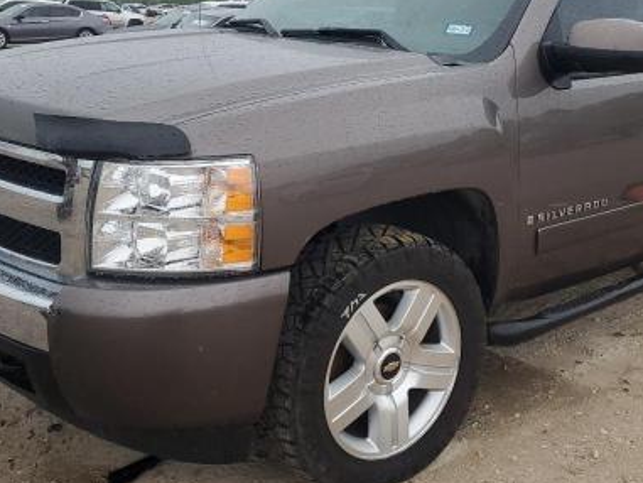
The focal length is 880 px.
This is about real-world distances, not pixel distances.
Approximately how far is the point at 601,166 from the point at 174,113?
64.3 inches

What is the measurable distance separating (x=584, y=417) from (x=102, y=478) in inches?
67.0

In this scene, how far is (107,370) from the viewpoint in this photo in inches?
86.7

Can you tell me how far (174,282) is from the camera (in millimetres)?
2206

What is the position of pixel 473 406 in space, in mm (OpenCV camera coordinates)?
(576, 622, 3326)

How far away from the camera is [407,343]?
8.86 ft

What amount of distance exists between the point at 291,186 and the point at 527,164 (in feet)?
3.13

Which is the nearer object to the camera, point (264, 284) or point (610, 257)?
point (264, 284)

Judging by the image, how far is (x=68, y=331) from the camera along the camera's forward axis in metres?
2.19

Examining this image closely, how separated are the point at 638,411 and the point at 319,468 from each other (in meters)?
1.40

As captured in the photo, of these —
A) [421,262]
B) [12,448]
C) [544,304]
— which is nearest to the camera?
[421,262]

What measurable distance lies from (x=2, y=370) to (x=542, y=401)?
1943 millimetres

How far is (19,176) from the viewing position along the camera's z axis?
2409mm

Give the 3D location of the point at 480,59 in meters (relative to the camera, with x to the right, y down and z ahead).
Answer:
(0.52, -0.59, 2.80)

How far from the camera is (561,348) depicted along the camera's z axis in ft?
12.6

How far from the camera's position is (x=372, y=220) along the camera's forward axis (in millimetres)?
2691

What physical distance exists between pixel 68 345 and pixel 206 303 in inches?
13.6

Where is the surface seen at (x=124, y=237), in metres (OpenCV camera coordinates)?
(-0.48, -0.01, 2.19)

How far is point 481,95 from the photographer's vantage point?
8.93ft

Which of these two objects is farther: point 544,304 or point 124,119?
point 544,304

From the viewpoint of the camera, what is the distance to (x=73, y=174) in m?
2.21

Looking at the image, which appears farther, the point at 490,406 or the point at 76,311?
the point at 490,406

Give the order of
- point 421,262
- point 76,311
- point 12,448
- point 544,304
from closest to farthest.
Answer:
point 76,311, point 421,262, point 12,448, point 544,304
